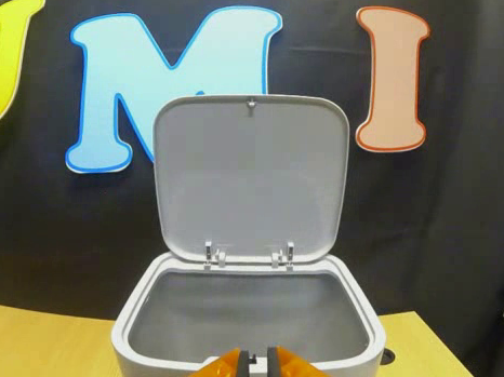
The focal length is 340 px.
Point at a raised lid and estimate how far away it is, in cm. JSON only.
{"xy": [251, 179], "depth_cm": 35.1}
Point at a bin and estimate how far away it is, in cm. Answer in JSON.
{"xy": [249, 311], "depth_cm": 41.9}
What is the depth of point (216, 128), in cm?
32.4
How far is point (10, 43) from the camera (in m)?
0.422
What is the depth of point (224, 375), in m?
0.121
